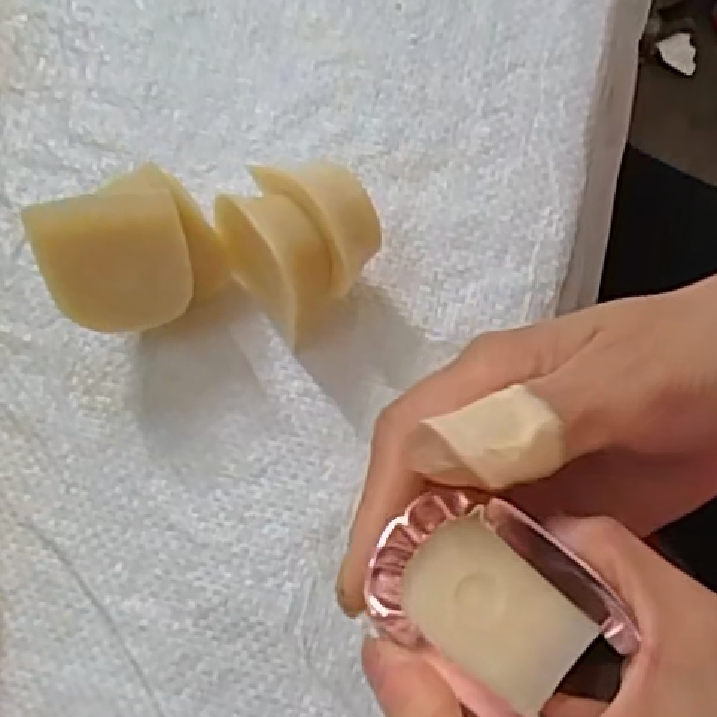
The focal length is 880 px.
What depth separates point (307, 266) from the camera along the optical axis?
25.3cm

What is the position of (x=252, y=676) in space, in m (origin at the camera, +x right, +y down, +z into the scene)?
(-0.030, 0.092, 0.247)

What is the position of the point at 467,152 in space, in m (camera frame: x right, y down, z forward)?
(0.037, -0.066, 0.304)

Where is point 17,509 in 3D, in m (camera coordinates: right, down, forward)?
(-0.103, 0.047, 0.274)

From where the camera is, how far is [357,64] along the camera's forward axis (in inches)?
12.65

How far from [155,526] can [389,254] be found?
11.3 cm

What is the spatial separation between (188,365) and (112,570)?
0.07m

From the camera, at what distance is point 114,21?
33.5cm

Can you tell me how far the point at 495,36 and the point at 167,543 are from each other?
7.98 inches

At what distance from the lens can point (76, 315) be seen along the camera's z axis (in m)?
0.27

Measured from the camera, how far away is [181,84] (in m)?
0.33

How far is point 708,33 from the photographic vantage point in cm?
115.1

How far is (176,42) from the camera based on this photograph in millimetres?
330

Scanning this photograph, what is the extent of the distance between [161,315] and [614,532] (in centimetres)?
15.2

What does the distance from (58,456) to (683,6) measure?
112.2cm

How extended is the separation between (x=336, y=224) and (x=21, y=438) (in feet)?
0.39

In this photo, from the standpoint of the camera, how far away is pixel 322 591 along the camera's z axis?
0.25 meters

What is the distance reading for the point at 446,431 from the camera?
0.18m
